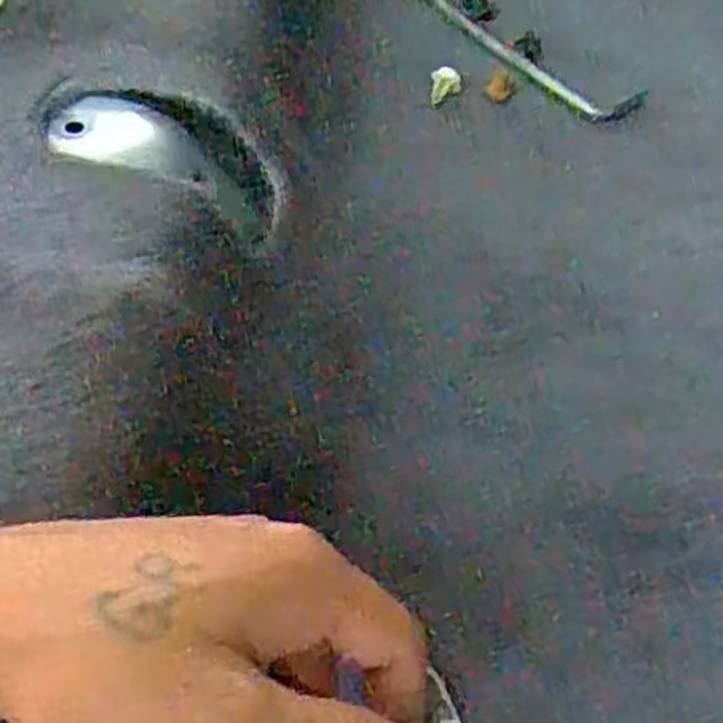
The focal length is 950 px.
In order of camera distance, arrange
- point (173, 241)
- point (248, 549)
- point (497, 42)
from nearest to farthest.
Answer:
point (248, 549) < point (173, 241) < point (497, 42)

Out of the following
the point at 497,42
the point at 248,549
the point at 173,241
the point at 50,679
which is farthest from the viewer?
the point at 497,42

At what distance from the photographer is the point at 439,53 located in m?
0.54

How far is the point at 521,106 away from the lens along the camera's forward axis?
54.1cm

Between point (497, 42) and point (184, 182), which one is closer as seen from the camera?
point (184, 182)

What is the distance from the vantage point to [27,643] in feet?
0.68

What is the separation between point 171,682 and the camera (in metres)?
0.21

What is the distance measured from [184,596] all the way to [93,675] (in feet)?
0.08

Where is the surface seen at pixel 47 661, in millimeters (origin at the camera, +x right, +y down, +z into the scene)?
(-69, 66, 209)

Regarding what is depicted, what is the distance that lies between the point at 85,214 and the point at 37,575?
185mm

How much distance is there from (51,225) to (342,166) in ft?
0.58

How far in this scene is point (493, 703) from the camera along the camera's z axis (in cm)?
36.5

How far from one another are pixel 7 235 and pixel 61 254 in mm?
24

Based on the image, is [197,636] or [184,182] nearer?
[197,636]

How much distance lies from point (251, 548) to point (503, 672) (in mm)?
170

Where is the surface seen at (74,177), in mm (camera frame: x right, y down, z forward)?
(-115, -73, 377)

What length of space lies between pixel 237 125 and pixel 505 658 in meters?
0.25

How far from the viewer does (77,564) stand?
221mm

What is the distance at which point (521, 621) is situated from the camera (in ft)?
1.24

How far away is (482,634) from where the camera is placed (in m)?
0.37

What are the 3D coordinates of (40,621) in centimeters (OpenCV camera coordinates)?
(-7.1, 5.7, 21.0)

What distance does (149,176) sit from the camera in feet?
1.25

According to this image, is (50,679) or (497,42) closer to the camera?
(50,679)
